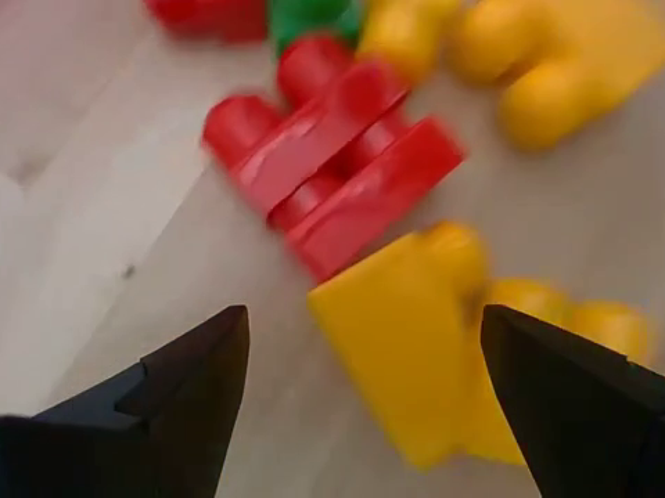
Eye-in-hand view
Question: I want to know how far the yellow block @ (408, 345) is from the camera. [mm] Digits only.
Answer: 130

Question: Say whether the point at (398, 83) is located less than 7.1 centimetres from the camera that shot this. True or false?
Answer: False.

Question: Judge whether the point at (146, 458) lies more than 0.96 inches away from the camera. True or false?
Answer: True.

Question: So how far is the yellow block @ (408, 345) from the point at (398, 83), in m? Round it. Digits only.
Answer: 0.08

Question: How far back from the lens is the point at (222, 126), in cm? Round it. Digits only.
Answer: 13

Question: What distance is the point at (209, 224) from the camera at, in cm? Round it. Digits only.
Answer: 16

